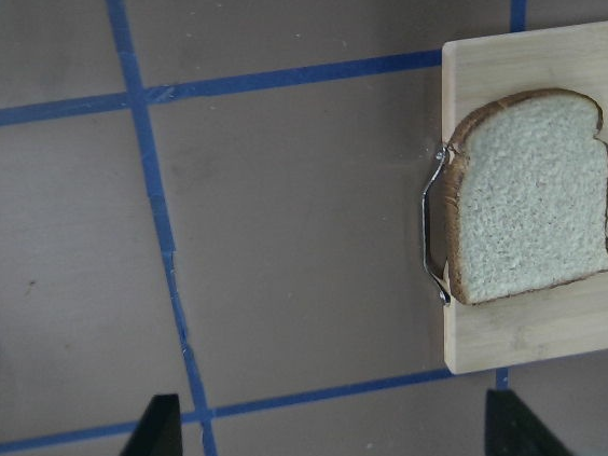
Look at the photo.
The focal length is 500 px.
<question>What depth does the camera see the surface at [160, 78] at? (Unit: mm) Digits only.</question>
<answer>294</answer>
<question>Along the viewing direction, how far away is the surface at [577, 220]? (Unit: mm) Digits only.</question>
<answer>332</answer>
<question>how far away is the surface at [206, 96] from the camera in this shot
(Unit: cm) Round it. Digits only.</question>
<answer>30</answer>
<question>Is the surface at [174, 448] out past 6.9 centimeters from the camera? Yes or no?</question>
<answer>Yes</answer>
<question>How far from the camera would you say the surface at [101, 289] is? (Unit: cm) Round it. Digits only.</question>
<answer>34</answer>
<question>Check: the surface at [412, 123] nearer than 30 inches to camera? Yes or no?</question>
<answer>Yes</answer>
